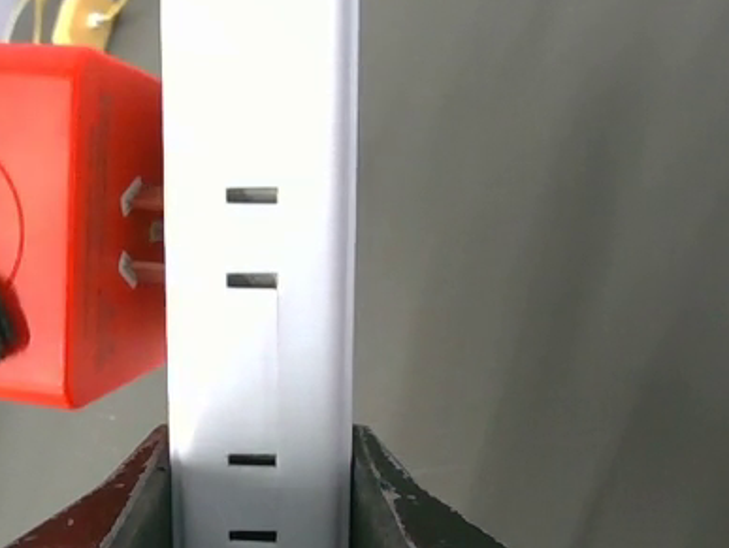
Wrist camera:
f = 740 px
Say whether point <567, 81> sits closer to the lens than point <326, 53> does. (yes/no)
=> No
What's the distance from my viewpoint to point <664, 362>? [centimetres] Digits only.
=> 21.1
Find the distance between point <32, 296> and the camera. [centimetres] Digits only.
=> 11.6
